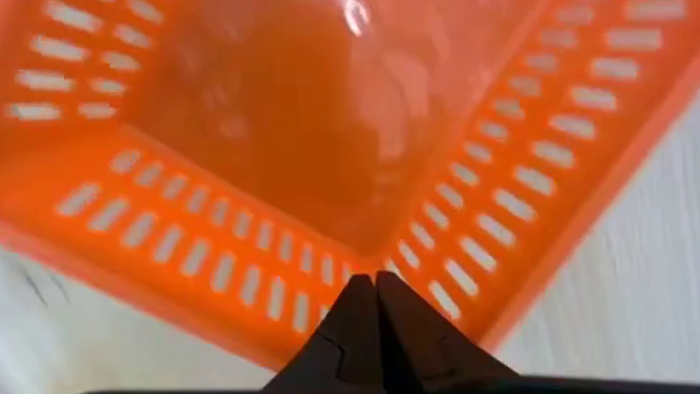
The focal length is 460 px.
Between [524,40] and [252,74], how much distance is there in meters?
0.09

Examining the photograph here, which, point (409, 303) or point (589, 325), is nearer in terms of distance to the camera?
point (409, 303)

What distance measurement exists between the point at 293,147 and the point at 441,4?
0.07m

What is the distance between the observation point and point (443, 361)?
6.4 centimetres

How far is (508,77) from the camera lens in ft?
0.50

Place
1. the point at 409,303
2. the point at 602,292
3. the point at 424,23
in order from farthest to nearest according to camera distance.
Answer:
the point at 602,292 → the point at 424,23 → the point at 409,303

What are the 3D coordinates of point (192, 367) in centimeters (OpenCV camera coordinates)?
(-7.2, 7.9, 20.2)

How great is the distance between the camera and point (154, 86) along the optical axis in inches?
6.16

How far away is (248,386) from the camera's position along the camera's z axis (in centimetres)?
20.7

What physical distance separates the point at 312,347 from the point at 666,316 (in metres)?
0.19

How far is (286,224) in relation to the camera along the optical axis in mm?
173

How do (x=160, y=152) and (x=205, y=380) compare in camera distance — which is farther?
(x=205, y=380)

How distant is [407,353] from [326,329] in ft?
0.04

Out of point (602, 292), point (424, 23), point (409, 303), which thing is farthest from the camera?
point (602, 292)

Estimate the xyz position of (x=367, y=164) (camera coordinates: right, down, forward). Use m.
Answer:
(0.006, -0.012, 0.172)

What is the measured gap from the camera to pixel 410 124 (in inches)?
6.55

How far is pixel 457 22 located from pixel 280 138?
7.1cm

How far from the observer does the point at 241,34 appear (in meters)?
0.15

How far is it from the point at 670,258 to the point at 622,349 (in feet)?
0.14

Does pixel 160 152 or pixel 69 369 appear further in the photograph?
pixel 69 369

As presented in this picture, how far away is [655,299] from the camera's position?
0.19 m

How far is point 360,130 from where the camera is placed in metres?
0.17

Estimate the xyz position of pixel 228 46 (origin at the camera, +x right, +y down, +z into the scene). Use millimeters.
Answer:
(-42, -51, 155)
